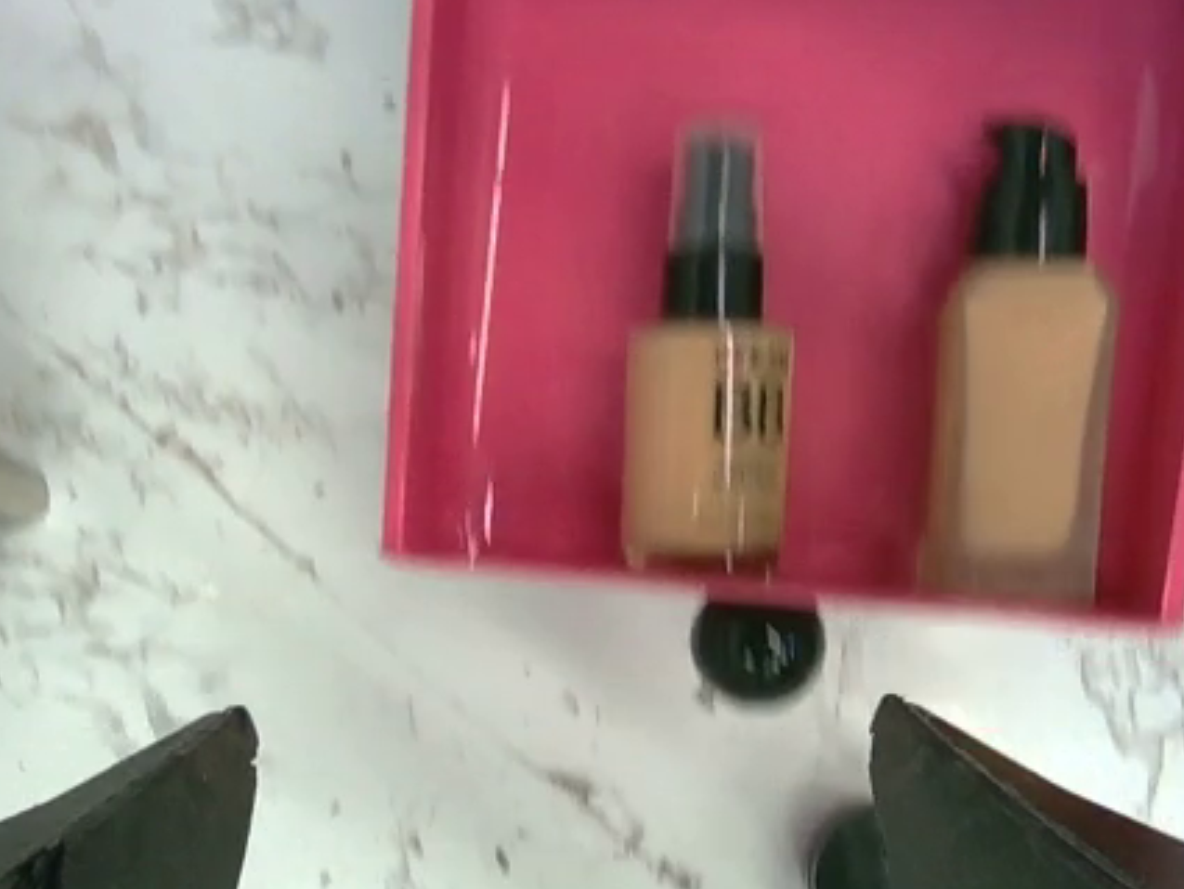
- width (the beige bottle at pixel (709, 383)) (cm): 3.4
- length (the beige bottle at pixel (709, 383)) (cm): 9.2
- the beige bottle at pixel (709, 383) depth from viewpoint (cm): 22.9
